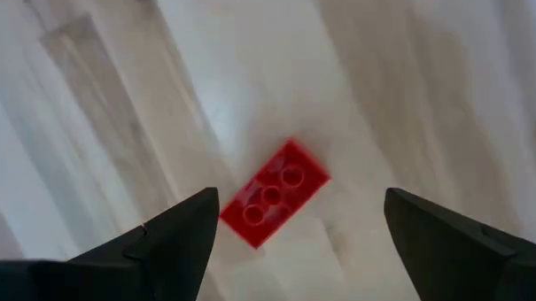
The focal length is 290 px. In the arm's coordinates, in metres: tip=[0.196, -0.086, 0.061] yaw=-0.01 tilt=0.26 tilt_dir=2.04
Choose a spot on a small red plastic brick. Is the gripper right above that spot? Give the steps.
Small red plastic brick: at (273, 192)
Where the gripper would land: (308, 173)
Offset right in the picture ≈ -0.021 m
Offset up in the picture ≈ -0.012 m
Picture right, in the arm's axes = (cos(yaw), sin(yaw)) = (cos(-0.01), sin(-0.01)) = (1.000, -0.010)
Picture up, in the arm's axes = (-sin(yaw), cos(yaw)) = (0.010, 1.000)
Move = offset right × picture right + offset up × picture up = -0.021 × (1.000, -0.010) + (-0.012) × (0.010, 1.000) = (-0.021, -0.012) m
New position = tip + move = (0.196, -0.086) + (-0.021, -0.012) = (0.175, -0.098) m
Length of the move = √((-0.021)² + (-0.012)²) = 0.024 m
Lined up (within 0.02 m)? 0.024 ≥ 0.02, so no
